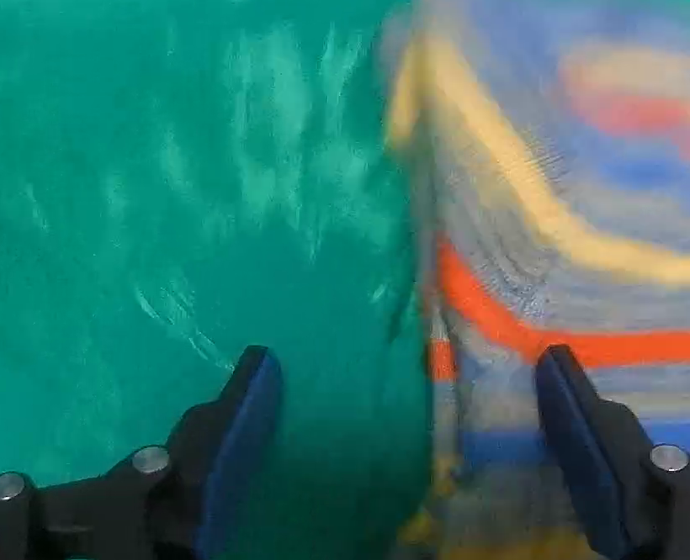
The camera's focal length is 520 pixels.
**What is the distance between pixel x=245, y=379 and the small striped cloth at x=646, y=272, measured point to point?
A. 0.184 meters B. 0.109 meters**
B. 0.109 meters

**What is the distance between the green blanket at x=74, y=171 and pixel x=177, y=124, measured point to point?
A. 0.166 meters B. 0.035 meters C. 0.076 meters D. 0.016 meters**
B. 0.035 meters

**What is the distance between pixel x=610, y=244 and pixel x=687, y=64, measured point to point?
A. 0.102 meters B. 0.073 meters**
A. 0.102 meters

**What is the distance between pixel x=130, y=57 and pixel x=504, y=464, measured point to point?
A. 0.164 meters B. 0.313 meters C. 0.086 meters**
A. 0.164 meters

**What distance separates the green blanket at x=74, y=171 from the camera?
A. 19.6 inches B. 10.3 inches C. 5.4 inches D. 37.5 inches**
C. 5.4 inches

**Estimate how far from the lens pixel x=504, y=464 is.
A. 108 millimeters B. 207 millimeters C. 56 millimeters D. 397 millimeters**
A. 108 millimeters

